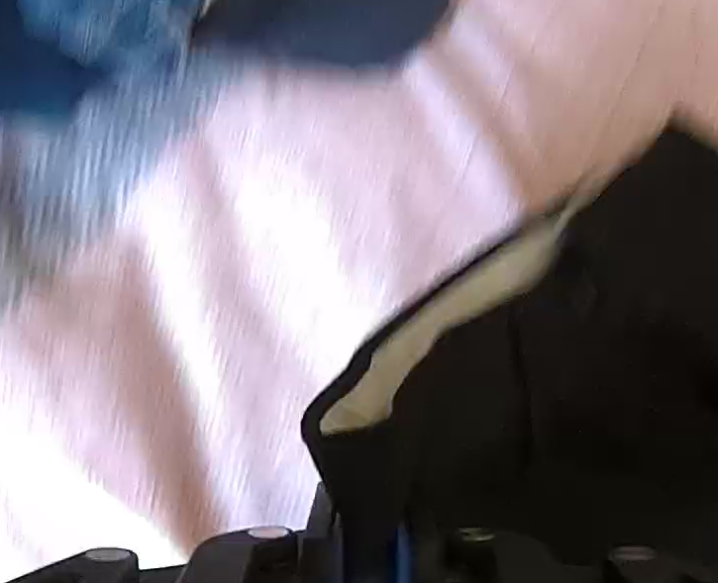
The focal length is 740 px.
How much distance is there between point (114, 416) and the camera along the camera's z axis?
0.918ft

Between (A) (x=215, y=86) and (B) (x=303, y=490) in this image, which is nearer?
(B) (x=303, y=490)

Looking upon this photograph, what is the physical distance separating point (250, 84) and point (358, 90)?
0.061 m

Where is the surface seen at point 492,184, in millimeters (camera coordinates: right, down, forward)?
(70, -57, 386)

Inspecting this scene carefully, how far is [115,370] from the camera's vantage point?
0.958 ft

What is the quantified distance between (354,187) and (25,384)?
0.187 meters

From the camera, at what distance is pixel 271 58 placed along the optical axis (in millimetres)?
413

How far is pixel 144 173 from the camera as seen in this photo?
357mm

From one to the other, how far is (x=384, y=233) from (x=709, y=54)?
30.6cm

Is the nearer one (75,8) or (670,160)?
(75,8)

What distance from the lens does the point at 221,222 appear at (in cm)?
34.9

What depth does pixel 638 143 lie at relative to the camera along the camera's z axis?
0.426 m

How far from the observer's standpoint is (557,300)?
0.330 m

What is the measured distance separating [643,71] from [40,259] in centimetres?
38.8

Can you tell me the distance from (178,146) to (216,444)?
16.2cm

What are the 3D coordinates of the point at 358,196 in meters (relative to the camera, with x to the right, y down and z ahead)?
(-0.001, -0.048, 0.372)

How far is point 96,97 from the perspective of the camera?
0.379 m

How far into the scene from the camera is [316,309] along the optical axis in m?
0.333

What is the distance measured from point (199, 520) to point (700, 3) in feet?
1.689

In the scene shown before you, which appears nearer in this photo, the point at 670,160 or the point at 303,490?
the point at 303,490

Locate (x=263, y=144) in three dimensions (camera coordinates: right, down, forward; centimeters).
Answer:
(-5.0, -7.7, 38.0)
